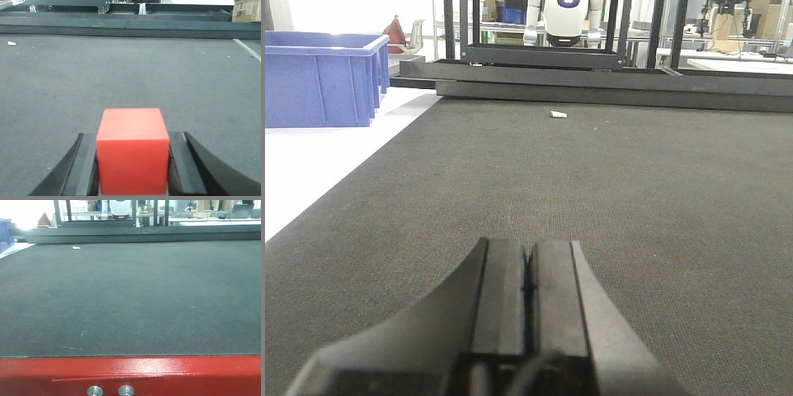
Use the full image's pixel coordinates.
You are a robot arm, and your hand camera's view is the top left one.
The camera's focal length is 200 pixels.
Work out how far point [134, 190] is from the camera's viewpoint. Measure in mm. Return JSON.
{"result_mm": 113}
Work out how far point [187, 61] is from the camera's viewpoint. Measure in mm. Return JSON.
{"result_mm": 740}
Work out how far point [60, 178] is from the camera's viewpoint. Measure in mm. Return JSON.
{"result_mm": 76}
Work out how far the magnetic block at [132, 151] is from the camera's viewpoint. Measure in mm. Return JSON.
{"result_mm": 101}
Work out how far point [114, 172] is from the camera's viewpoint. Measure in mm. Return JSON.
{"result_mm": 104}
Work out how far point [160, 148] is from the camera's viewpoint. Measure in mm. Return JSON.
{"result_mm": 100}
